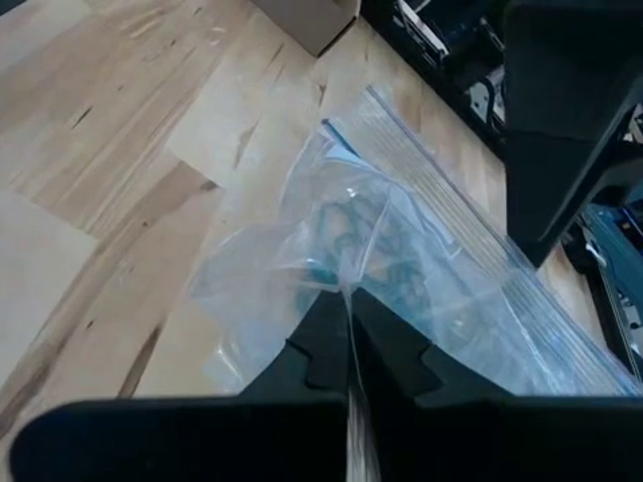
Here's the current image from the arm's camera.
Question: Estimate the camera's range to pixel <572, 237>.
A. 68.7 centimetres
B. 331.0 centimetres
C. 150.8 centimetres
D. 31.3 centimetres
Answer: A

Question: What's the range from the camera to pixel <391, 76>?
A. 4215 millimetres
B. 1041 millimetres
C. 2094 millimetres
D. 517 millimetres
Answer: D

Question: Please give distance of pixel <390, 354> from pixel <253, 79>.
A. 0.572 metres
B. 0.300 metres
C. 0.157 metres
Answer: B

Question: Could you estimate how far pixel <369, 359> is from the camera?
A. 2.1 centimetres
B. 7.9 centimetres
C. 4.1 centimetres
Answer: B

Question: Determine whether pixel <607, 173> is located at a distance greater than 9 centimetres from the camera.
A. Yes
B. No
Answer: A

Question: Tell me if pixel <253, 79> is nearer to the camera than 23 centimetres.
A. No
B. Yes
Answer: A

